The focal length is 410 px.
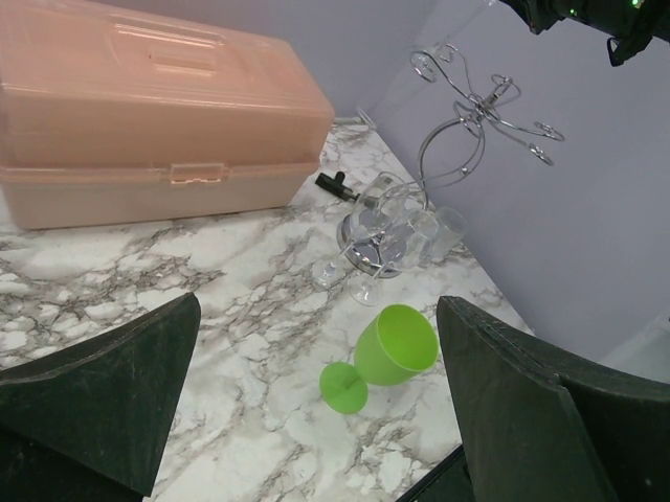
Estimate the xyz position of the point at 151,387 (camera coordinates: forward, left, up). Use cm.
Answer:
(10.9, 5.0, -3.5)

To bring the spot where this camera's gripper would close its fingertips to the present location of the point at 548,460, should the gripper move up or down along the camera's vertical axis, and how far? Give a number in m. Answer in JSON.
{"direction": "down", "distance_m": 0.019}

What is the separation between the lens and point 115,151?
0.47 m

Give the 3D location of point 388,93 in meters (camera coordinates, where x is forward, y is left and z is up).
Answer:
(1.037, -0.130, 0.412)

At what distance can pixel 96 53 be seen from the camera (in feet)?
1.47

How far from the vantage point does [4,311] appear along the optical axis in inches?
17.70

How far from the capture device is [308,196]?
2.598 feet

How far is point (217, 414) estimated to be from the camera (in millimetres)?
484

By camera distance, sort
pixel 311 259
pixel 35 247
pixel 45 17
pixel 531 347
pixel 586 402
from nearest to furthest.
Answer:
pixel 586 402, pixel 531 347, pixel 45 17, pixel 35 247, pixel 311 259

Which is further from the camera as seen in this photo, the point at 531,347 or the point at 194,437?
the point at 194,437

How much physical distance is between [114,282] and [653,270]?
0.84 meters

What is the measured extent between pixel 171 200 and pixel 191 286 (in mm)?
123

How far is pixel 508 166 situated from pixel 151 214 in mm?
684

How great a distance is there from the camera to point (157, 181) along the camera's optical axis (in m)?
0.51

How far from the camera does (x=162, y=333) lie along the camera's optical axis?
0.383 feet

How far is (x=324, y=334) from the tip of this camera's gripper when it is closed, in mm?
479

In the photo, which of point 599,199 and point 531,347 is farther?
point 599,199

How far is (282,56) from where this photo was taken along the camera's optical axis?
0.62 metres

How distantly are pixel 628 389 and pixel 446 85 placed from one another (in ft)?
3.15

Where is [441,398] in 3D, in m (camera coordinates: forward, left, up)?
(0.644, -0.163, -0.225)

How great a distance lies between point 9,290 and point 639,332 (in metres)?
0.96

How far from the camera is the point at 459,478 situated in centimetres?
57.2

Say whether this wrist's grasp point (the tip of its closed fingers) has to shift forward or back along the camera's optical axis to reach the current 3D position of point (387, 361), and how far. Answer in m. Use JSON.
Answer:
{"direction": "forward", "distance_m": 0.291}

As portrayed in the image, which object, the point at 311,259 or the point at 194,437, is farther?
the point at 311,259

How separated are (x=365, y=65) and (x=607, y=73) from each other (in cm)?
48.0

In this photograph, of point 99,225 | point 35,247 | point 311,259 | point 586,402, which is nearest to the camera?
point 586,402

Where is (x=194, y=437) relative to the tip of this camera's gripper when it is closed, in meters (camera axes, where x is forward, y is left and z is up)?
(0.309, 0.155, -0.186)
